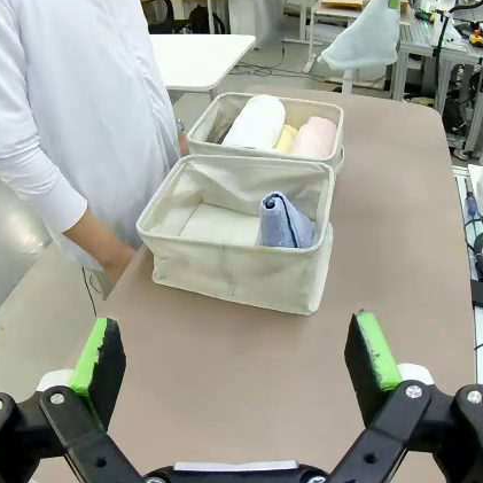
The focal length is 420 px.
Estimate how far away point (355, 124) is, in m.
1.043
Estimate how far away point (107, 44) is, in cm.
65.0
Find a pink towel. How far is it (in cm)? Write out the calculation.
Pixel: (316, 134)
Opposite edges: (297, 134), (334, 143)
Apparent span = sqrt((334 - 297)^2 + (143 - 134)^2) = 38 px
Physical span: about 7.7 cm
Distance from the camera = focal length * physical span / apparent span = 420 * 7.7 / 38 = 85.1 cm
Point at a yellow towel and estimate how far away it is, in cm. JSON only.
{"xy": [290, 133], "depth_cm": 87.1}
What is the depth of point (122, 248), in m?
0.757
